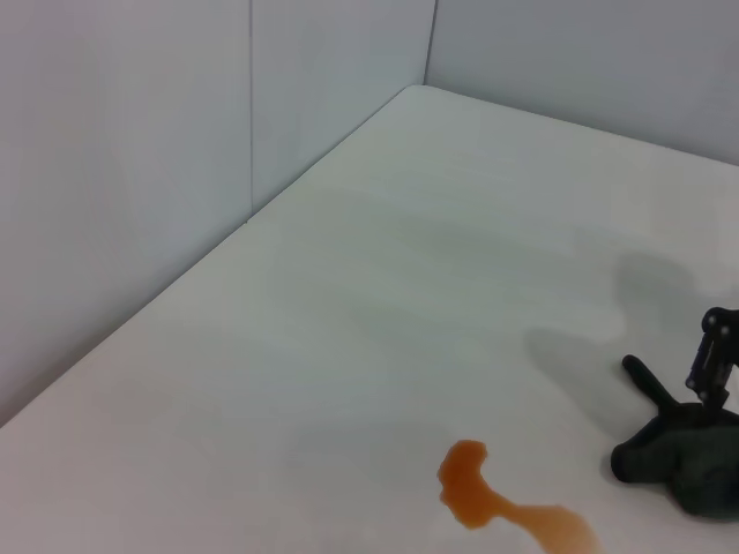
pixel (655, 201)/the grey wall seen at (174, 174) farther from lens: Pixel (655, 201).
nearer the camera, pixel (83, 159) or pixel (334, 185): Pixel (83, 159).
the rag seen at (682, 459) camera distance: 403 millimeters.
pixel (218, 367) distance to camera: 470 millimeters.
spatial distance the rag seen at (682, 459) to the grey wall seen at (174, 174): 371 millimeters.
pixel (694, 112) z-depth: 786 millimeters.
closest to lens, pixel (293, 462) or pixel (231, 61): Pixel (293, 462).
